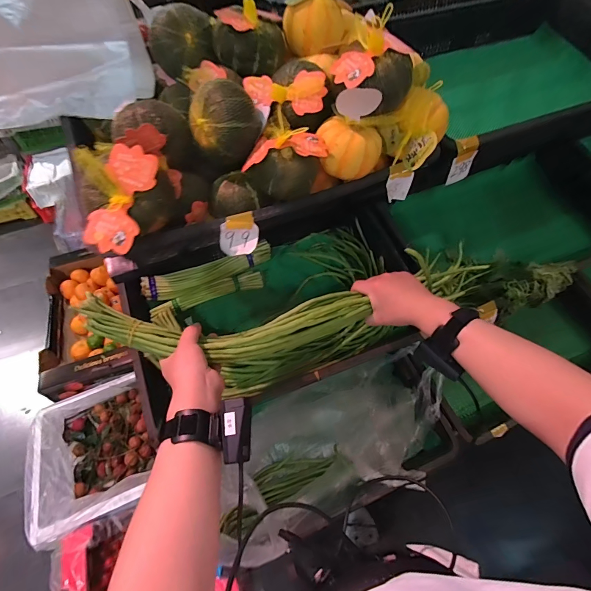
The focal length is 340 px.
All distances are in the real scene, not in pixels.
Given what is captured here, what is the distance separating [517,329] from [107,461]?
1.403m

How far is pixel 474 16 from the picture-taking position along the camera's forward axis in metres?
1.052

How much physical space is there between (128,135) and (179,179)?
0.084m

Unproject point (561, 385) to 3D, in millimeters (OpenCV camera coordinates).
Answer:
(286, 96, 362)

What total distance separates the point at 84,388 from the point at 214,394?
0.854 metres

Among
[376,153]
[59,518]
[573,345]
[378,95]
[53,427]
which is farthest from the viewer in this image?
[573,345]

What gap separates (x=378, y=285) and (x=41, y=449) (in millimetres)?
1045

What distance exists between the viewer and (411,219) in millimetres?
997

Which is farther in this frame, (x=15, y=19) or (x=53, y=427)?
(x=53, y=427)

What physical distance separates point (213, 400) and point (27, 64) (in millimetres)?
599

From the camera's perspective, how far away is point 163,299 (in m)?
0.748

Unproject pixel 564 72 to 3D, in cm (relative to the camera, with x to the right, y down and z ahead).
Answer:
(68.9, -57.1, 86.1)

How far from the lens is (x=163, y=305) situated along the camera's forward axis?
0.740 metres

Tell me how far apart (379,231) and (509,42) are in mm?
658

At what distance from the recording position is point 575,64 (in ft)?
2.832

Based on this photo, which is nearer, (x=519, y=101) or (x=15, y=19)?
(x=15, y=19)

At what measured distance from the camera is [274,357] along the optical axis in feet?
2.308

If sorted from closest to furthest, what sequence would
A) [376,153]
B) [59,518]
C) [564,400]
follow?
[564,400] < [376,153] < [59,518]

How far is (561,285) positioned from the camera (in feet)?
2.446

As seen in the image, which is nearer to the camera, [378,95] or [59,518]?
[378,95]

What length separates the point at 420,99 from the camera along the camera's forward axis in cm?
50.1

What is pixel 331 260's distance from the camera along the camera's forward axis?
84.8 cm

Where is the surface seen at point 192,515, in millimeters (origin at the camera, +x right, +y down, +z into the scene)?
(-99, 212, 325)
